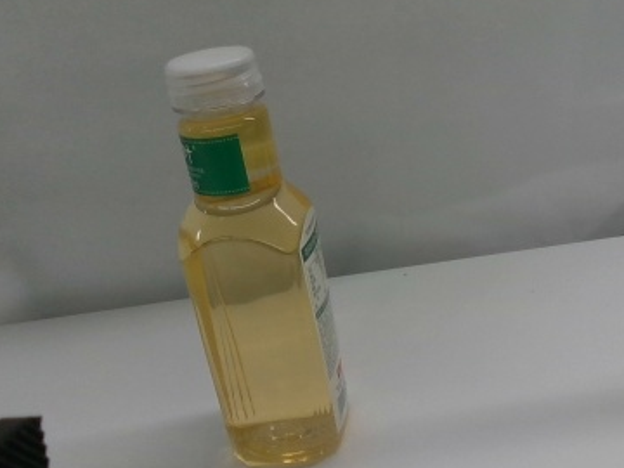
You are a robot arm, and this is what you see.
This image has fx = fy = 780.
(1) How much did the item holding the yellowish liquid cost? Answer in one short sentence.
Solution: I can't tell its cost from this photo.
(2) How far away from the viewer does the point at (149, 331) sit? A rough figure will do.
Solution: 55 cm
(3) Camera distance of the point at (0, 247)? A rough figure will do.
Solution: 58 cm
(4) How far off is the point at (149, 331) from the yellow bottle at pixel (257, 267)? A rough figure will do.
Solution: 24 cm
(5) Does the yellow bottle at pixel (257, 267) appear closer to the camera than the point at (501, 84) in this picture? Answer yes or no.
Solution: yes
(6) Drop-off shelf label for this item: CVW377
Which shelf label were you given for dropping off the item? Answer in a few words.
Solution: Shelf label CVW377
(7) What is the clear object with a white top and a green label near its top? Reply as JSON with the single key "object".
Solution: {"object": "bottle"}
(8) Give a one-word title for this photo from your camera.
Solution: Bottle
